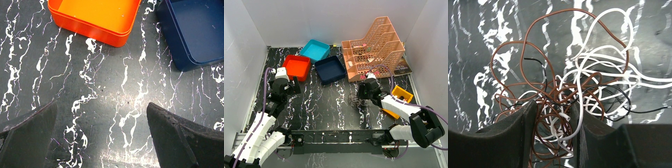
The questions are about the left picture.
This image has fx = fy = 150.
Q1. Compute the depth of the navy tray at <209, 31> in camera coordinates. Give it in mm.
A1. Approximately 394 mm.

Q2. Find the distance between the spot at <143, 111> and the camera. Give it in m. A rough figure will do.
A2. Looks like 0.34 m.

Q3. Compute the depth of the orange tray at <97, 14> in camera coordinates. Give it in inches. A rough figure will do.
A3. 15 in.

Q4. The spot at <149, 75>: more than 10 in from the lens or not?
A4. Yes

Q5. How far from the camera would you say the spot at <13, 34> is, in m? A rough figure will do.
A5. Roughly 0.34 m from the viewpoint.

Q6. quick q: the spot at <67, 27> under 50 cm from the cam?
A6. Yes

